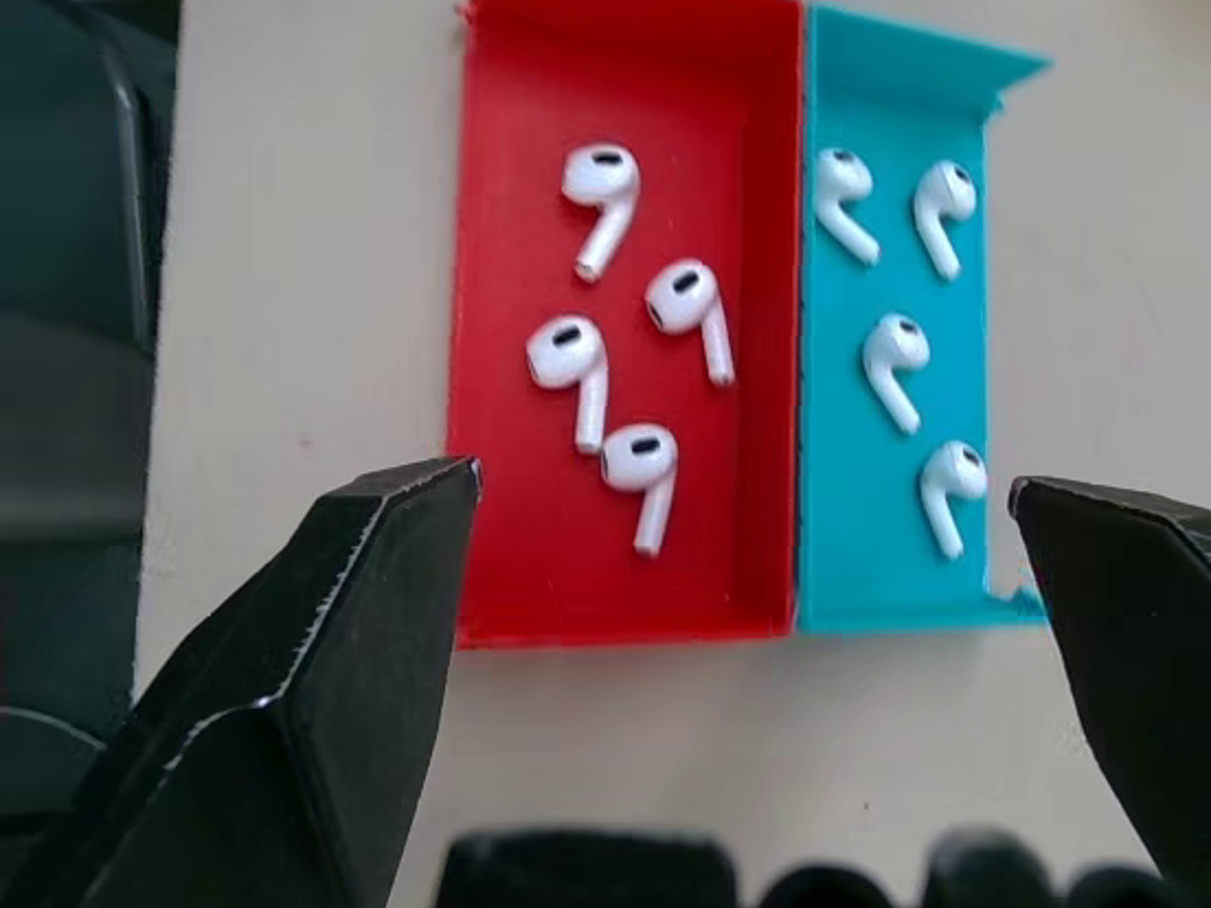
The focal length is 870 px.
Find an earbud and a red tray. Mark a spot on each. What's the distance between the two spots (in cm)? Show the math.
Earbud: pixel (685, 297), depth ≈ 20.5 cm
Red tray: pixel (674, 66), depth ≈ 21.9 cm
Offset across the image ≈ 6.1 cm
Depth offset = 21.9 - 20.5 = 1.4 cm
Distance = sqrt(offset across the image^2 + depth offset^2) = sqrt(6.1^2 + 1.4^2) = 6.3 cm
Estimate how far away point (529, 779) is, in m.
0.199
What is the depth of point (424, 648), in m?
0.083
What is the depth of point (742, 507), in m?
0.213
